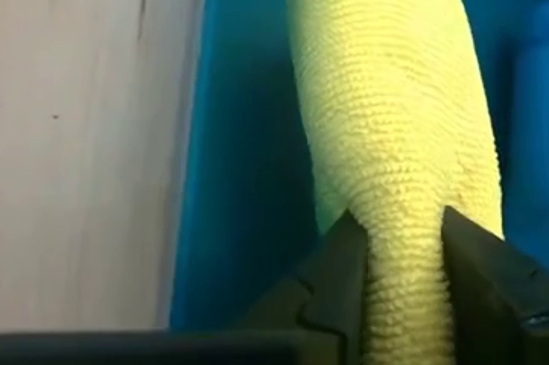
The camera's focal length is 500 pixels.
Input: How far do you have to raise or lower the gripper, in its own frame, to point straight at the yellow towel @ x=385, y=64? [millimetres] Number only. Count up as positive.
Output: 34
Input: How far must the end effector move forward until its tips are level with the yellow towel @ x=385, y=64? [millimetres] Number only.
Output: 6
